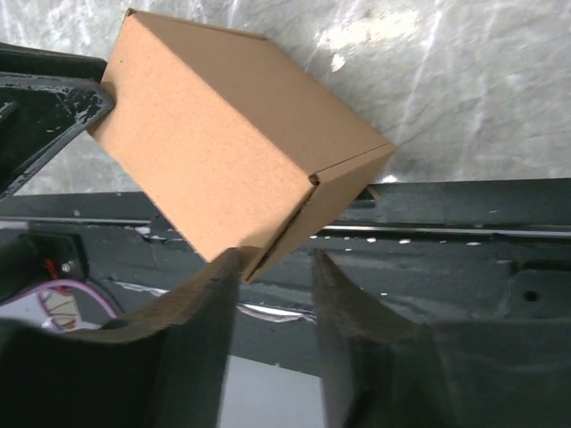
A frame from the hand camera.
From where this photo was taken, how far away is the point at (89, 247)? I'd estimate 40.7 cm.
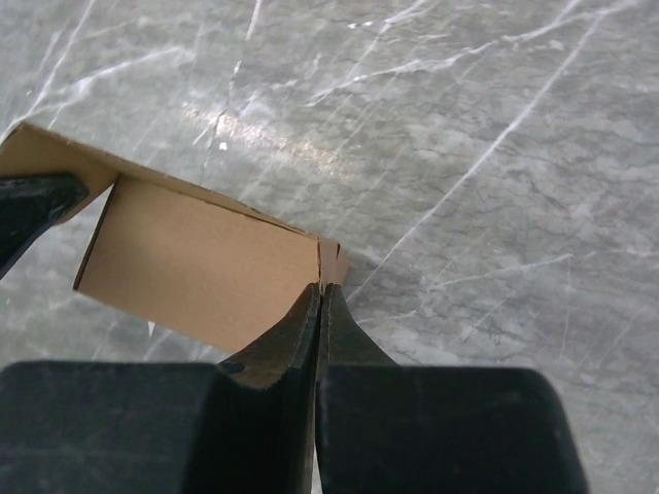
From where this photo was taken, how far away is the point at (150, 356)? I'd estimate 30.5 cm.
